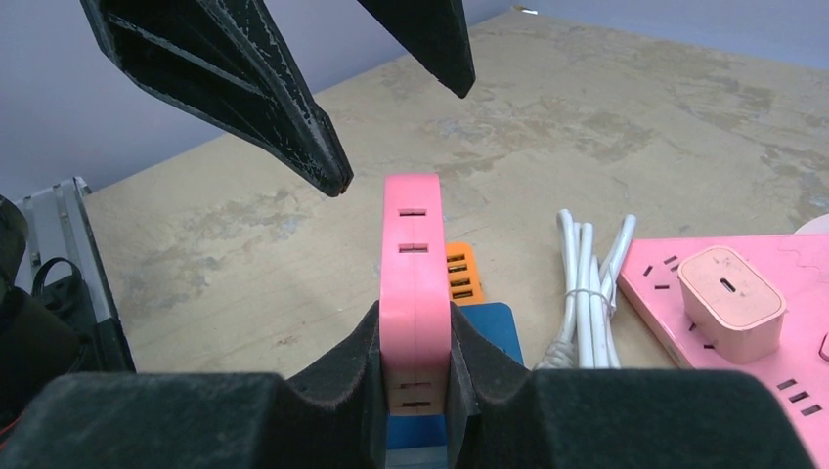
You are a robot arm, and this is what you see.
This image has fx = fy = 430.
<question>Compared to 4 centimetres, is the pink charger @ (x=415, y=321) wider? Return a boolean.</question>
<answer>false</answer>
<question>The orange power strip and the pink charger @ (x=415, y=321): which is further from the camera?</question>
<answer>the orange power strip</answer>
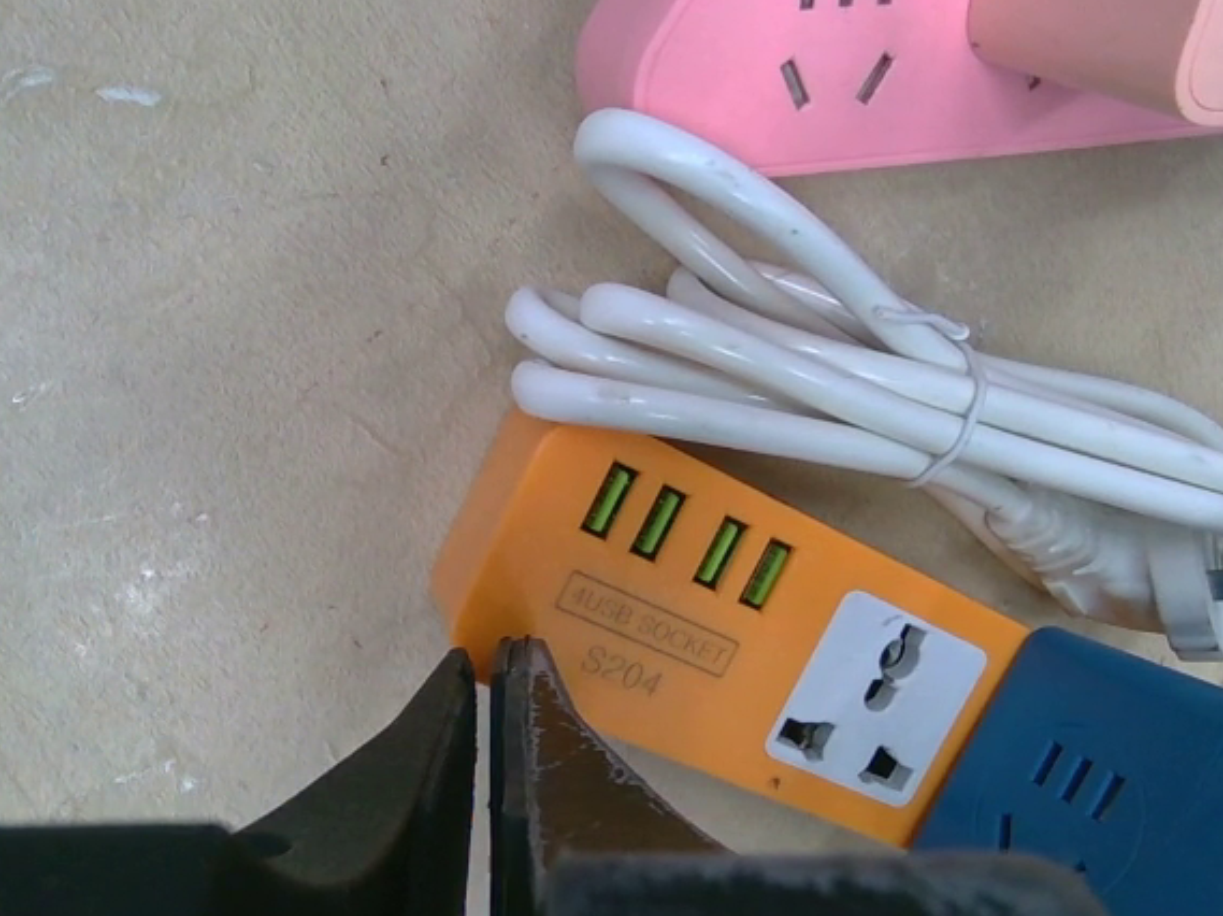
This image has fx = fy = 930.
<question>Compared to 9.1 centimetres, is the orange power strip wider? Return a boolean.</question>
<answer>false</answer>
